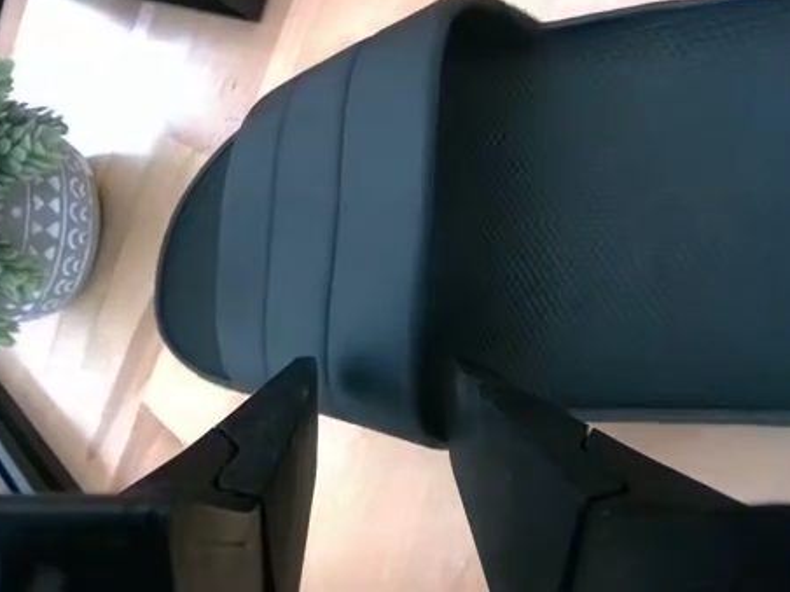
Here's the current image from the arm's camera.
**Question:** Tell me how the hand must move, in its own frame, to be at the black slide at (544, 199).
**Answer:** Right: 43 millimeters, up: 29 millimeters and forward: 34 millimeters

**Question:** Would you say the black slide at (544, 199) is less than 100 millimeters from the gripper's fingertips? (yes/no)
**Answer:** Yes

